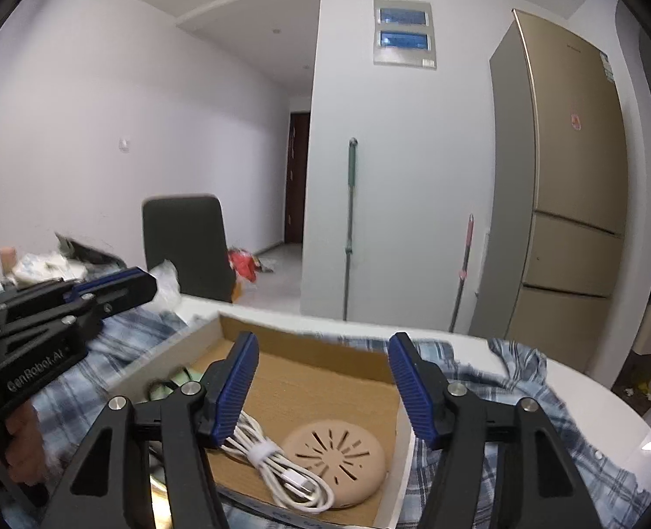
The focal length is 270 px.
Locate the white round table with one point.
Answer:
(604, 394)

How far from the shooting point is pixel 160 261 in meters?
0.935

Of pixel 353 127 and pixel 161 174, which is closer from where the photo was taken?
pixel 353 127

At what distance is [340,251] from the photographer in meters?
1.373

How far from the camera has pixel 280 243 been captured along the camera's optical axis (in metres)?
4.220

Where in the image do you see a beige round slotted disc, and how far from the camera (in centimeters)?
[334, 455], 16.4 centimeters

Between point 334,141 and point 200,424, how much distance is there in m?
1.363

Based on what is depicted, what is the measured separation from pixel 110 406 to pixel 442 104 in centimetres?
145.9

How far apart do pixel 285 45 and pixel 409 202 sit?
223.3 centimetres

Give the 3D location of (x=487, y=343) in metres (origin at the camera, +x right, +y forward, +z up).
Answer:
(0.262, 0.361, -0.127)

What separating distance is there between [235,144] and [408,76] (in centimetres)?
215.0

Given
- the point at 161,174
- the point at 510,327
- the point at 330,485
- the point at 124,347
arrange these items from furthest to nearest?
the point at 161,174
the point at 510,327
the point at 124,347
the point at 330,485

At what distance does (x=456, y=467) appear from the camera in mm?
46

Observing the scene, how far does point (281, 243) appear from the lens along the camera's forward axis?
167.05 inches

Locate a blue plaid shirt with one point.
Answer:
[558,410]

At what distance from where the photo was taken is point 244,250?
3.189 metres

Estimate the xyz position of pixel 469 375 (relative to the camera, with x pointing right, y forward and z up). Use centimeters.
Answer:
(15.7, 24.1, -11.9)

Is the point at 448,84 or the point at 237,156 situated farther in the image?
the point at 237,156

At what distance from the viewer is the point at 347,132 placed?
4.003ft

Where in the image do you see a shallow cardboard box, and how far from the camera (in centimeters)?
(304, 342), 28.4 centimeters

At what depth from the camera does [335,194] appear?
1.313 meters

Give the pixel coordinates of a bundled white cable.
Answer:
(278, 468)
